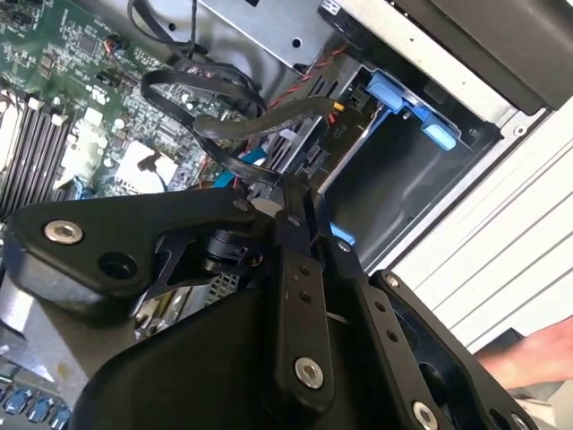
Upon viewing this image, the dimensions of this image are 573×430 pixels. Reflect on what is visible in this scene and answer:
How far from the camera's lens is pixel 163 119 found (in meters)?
0.308

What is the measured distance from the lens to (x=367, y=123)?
17.2cm

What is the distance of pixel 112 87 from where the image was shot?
0.976 ft

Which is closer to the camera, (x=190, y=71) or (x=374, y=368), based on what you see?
(x=374, y=368)

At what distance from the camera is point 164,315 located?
0.367 meters

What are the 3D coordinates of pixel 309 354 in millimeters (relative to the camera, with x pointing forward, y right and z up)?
(70, 5, -28)

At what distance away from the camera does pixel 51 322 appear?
6.5 cm

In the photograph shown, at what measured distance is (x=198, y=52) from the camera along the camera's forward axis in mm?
282

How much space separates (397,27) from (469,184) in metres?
0.079

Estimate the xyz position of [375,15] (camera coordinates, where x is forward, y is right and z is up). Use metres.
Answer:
(0.132, 0.034, 0.074)

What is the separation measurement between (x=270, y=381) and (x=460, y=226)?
0.343m

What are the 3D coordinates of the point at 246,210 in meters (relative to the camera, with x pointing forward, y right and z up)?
(0.114, -0.012, 0.001)

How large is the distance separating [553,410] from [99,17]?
1128 millimetres

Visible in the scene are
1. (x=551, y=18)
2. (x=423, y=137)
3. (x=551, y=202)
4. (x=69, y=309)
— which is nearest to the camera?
(x=69, y=309)

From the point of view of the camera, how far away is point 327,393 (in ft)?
0.209

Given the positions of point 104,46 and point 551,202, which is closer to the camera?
point 104,46

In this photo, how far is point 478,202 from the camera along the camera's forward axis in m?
0.342

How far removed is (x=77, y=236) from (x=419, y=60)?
13.3 cm

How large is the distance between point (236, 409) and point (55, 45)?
335mm

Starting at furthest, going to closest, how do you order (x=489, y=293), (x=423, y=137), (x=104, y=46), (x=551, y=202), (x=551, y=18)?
(x=489, y=293)
(x=551, y=202)
(x=104, y=46)
(x=423, y=137)
(x=551, y=18)

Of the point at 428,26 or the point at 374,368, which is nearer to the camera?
the point at 374,368

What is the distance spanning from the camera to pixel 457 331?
0.425m

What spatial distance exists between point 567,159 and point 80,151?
0.444 meters
